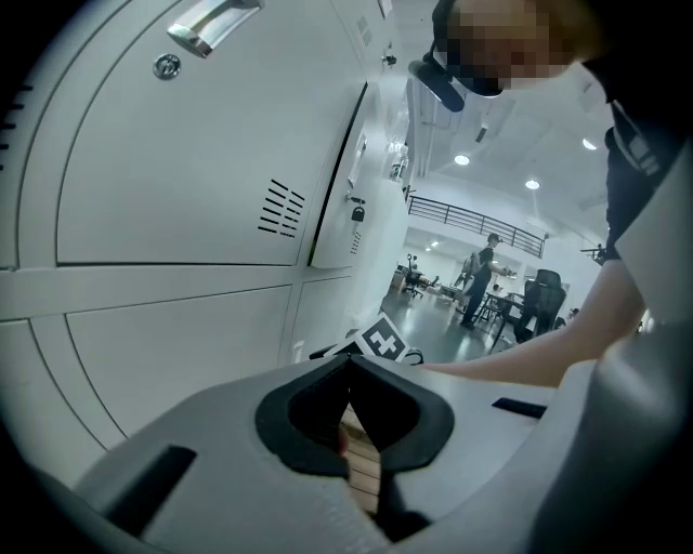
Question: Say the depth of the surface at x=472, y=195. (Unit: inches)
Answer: 191.6 in.

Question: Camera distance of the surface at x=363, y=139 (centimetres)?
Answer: 27.5 cm.

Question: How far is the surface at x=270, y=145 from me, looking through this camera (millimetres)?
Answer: 140 mm.

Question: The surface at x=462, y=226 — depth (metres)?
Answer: 5.138 m.

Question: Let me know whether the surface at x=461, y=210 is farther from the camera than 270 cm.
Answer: Yes.

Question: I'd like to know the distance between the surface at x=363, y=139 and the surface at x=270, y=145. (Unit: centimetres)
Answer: 22.5 cm.

